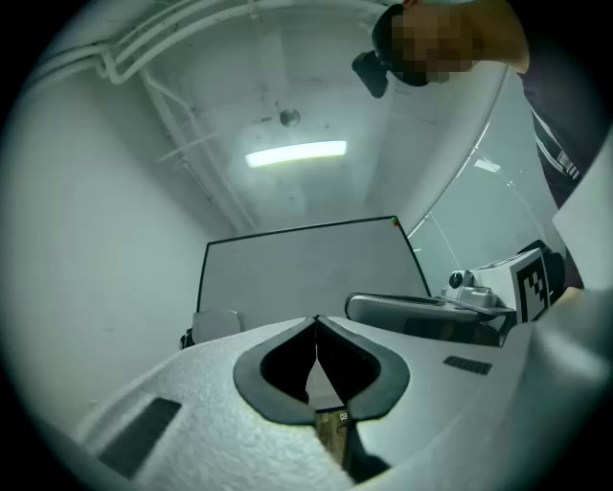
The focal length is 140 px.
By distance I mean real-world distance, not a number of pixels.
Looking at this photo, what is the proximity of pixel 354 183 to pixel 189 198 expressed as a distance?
2970 millimetres

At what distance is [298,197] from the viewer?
280.0 centimetres

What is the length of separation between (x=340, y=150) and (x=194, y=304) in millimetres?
2813

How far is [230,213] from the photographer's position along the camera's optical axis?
2.630 m

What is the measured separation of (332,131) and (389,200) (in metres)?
1.971

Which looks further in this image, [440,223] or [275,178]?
[275,178]

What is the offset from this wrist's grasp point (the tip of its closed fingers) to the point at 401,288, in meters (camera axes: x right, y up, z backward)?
(0.441, -0.155, -0.510)

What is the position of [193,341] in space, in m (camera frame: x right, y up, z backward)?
(-0.571, -0.478, -0.523)

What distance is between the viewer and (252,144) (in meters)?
1.824

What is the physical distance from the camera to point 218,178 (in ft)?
6.704

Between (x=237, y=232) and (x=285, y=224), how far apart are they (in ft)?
3.912

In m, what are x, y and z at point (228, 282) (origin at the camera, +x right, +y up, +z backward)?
(-0.417, -0.191, -0.678)

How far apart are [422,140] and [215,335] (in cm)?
341.9

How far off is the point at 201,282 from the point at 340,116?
246.6 cm

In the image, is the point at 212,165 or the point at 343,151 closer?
the point at 343,151

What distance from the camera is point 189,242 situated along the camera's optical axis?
5.900ft

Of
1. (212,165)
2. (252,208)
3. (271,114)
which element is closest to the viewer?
(271,114)

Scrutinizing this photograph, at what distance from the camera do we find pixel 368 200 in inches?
122.81

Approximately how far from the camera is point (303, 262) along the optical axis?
71.8 cm

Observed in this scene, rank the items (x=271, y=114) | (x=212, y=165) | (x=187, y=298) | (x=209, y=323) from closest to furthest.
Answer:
(x=209, y=323)
(x=271, y=114)
(x=187, y=298)
(x=212, y=165)

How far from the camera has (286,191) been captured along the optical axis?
2.653 meters

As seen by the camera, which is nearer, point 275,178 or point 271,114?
point 271,114

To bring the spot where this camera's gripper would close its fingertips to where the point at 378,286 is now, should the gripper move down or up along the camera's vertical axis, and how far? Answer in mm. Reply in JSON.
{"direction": "down", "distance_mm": 140}

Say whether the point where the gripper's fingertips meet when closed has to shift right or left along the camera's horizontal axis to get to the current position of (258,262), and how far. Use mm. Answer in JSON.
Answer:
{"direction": "left", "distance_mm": 275}

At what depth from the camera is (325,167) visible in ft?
7.644

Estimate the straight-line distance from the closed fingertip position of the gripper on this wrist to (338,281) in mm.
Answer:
577

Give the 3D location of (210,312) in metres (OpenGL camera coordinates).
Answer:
(-0.480, -0.324, -0.585)
